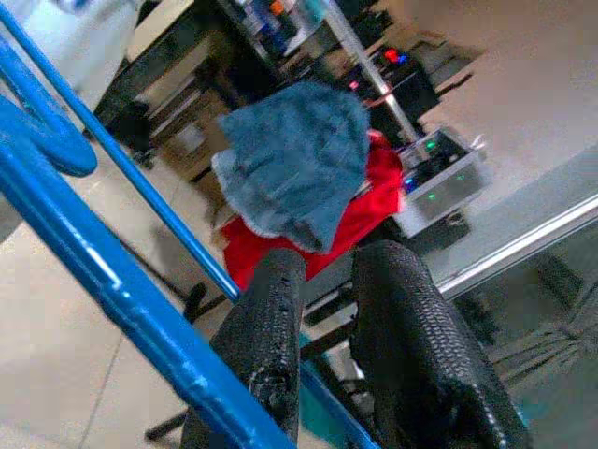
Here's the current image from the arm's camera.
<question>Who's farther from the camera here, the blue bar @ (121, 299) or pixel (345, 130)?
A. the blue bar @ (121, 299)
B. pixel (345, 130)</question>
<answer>B</answer>
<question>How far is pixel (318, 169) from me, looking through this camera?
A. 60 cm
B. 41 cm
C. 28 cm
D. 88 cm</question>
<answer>D</answer>
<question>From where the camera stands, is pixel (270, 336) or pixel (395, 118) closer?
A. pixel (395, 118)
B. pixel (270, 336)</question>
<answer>B</answer>
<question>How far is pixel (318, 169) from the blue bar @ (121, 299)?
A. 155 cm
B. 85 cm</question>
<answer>B</answer>
